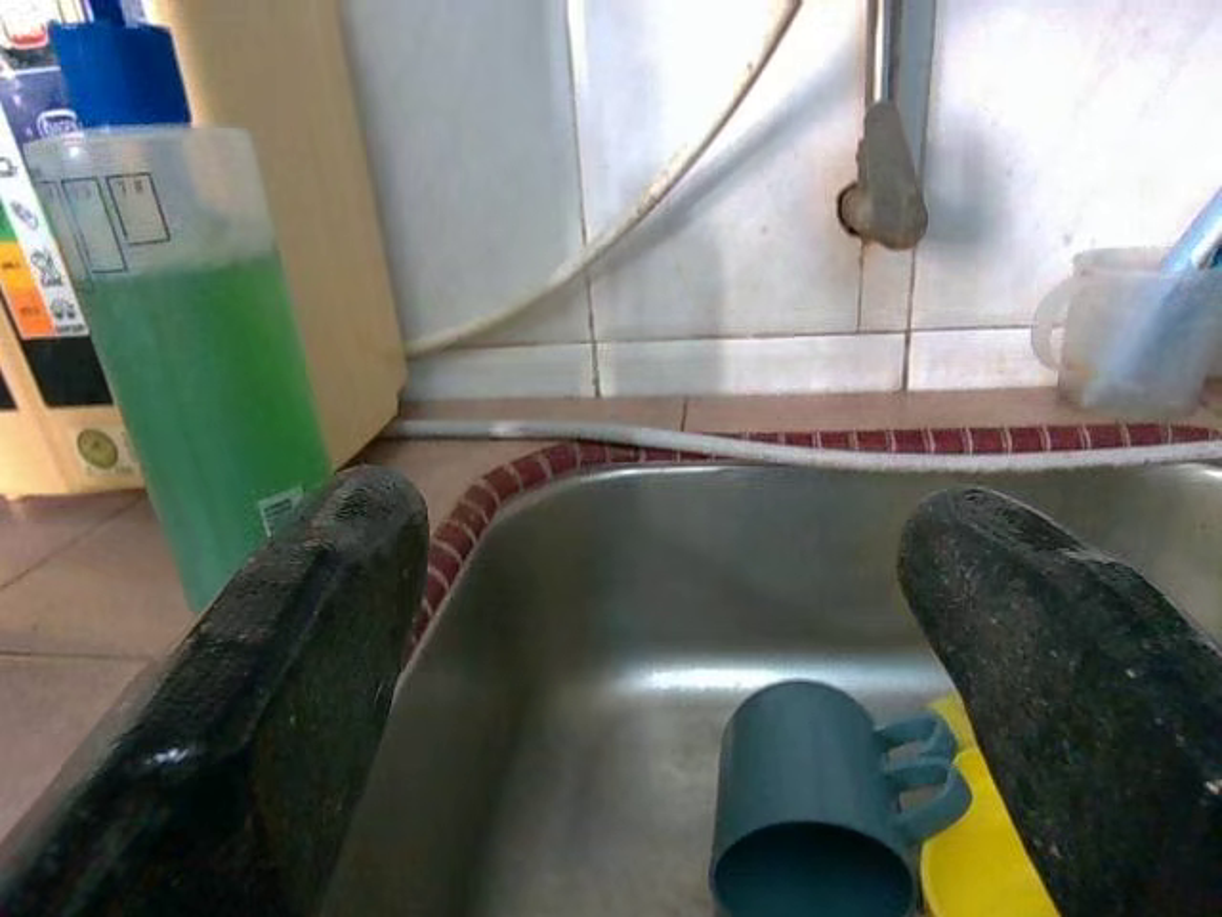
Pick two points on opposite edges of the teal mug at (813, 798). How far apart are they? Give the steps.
Real size ≈ 10.2 cm
Endpoints: (716, 798), (970, 798)
Size in pixels = 970 − 716 = 254 px
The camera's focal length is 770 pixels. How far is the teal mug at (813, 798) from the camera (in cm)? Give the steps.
Distance = focal length × real size ÷ size in pixels = 770 × 10.2 ÷ 254 = 30.9 cm
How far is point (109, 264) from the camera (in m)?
0.220
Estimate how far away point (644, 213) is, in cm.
42.7
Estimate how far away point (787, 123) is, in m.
0.421
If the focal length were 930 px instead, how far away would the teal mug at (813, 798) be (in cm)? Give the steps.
Distance = focal length × real size ÷ size in pixels = 930 × 10.2 ÷ 254 = 37.3 cm
